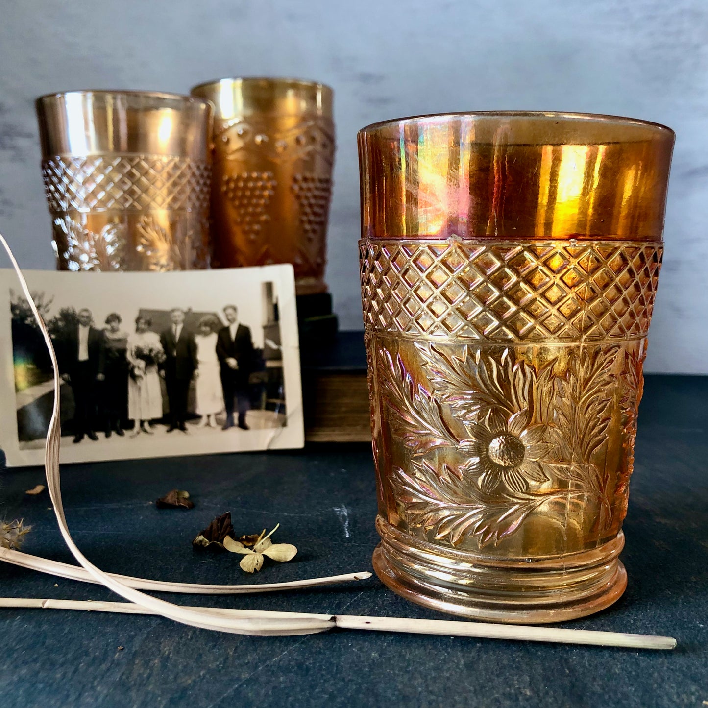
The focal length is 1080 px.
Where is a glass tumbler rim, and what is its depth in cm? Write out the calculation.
Pixel: (531, 114)
Opposite edges: (359, 130), (674, 132)
Size in the image = sqrt((674 - 359)^2 + (132 - 130)^2) = 315 px
Actual size: about 6.6 cm
Depth = focal length * actual size / size in the image = 1080 * 6.6 / 315 = 22.6 cm
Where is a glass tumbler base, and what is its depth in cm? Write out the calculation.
Pixel: (500, 580)
Opposite edges: (375, 570), (623, 591)
Size in the image = sqrt((623 - 375)^2 + (591 - 570)^2) = 249 px
Actual size: about 5.6 cm
Depth = focal length * actual size / size in the image = 1080 * 5.6 / 249 = 24.3 cm
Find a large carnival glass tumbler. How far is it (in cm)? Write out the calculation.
Pixel: (507, 353)
Opposite edges: (497, 619), (522, 112)
Size in the image = sqrt((522 - 497)^2 + (619 - 112)^2) = 508 px
Actual size: about 11.1 cm
Depth = focal length * actual size / size in the image = 1080 * 11.1 / 508 = 23.6 cm
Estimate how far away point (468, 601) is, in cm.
24.3
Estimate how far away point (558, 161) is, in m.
0.226
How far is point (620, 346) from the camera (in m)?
0.240
